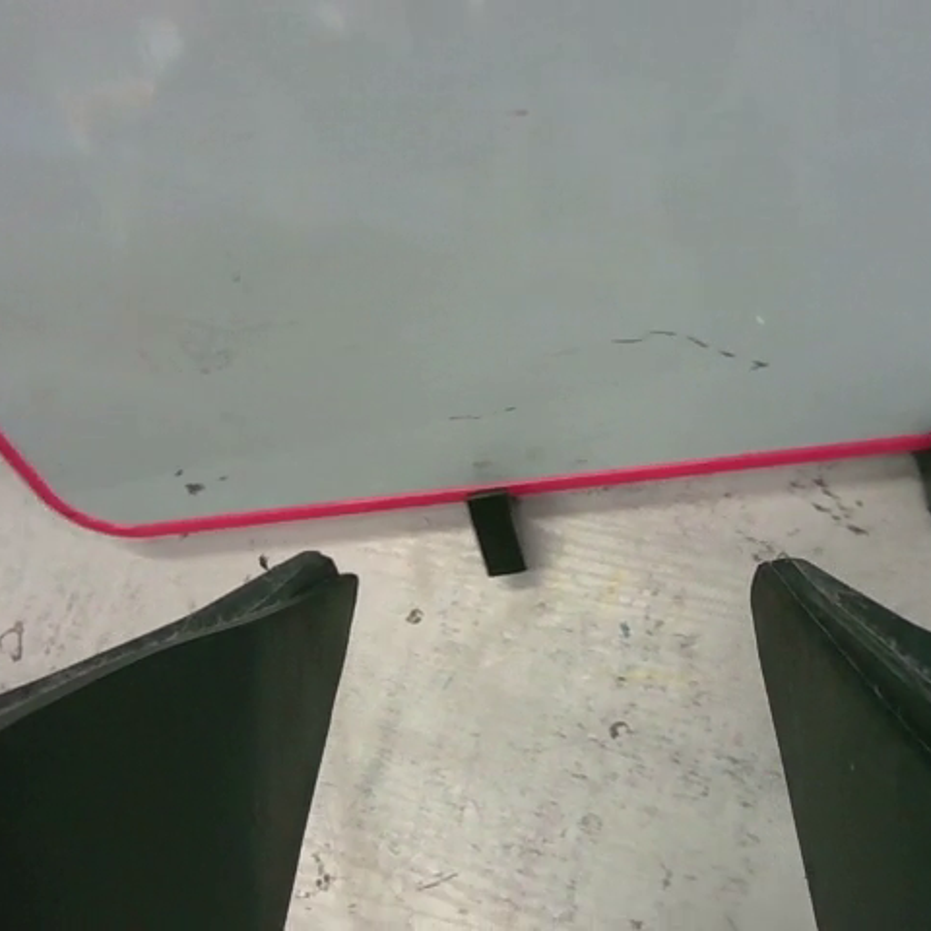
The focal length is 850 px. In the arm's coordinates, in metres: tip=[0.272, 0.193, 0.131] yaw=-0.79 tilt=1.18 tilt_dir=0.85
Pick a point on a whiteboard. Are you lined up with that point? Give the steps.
Whiteboard: pixel (317, 253)
Where the gripper would land if lowered straight down: (624, 638)
Gap right in the image ~ -0.065 m
Gap up in the image ~ 0.087 m
Image right, in the arm's axes = (cos(yaw), sin(yaw)) = (cos(-0.79), sin(-0.79)) = (0.704, -0.710)
Image up, in the arm's axes = (-sin(yaw), cos(yaw)) = (0.710, 0.704)
Move = gap right * image right + gap up * image up = -0.065 * (0.704, -0.710) + 0.087 * (0.710, 0.704) = (0.016, 0.107) m
New position = tip + move = (0.272, 0.193) + (0.016, 0.107) = (0.288, 0.300) m
Length of the move = sqrt(0.016**2 + 0.107**2) = 0.108 m
Lined up (within 0.02 m)? 0.108 >= 0.02, so no
